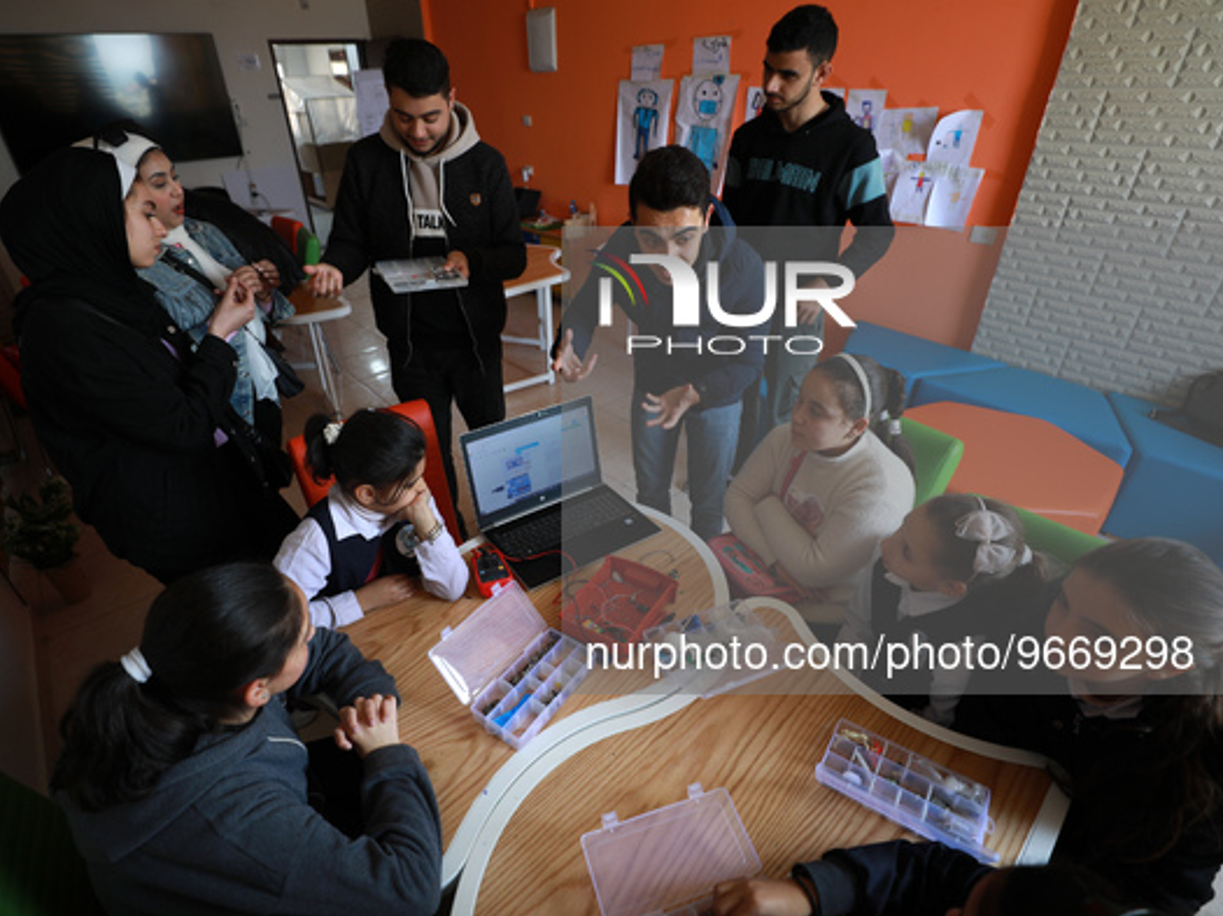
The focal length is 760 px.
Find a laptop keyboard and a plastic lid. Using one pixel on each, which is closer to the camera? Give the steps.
Laptop keyboard: pixel (562, 525), depth ≈ 164.2 cm
Plastic lid: pixel (488, 642), depth ≈ 135.9 cm
Compare the depths: 135.9 < 164.2
Closer to the camera: plastic lid
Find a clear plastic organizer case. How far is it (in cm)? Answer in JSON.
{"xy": [907, 788], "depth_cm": 114.7}
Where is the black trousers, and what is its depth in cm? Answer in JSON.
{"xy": [453, 388], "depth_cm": 230.0}
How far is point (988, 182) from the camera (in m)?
2.530
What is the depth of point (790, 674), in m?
1.325
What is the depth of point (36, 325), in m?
1.331
